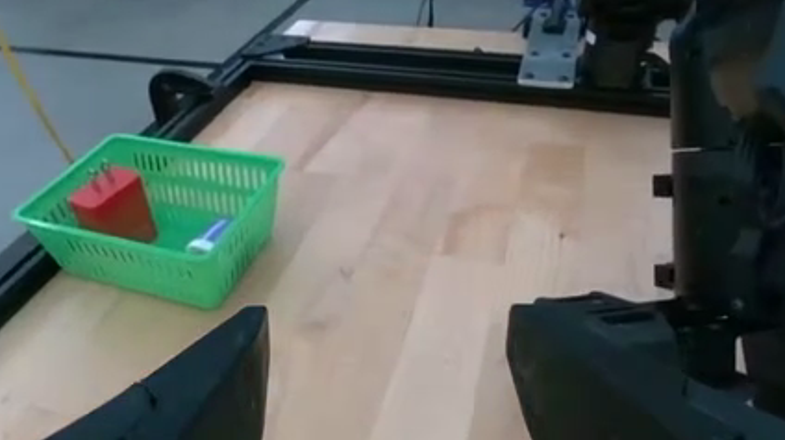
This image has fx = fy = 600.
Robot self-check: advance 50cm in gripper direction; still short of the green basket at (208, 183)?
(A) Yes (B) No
(B) No
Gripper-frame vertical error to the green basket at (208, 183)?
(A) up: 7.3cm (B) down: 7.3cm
(B) down: 7.3cm
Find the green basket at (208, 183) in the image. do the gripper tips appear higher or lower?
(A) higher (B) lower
(B) lower
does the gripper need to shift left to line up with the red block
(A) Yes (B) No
(A) Yes
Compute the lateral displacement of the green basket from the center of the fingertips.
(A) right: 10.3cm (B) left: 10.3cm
(B) left: 10.3cm
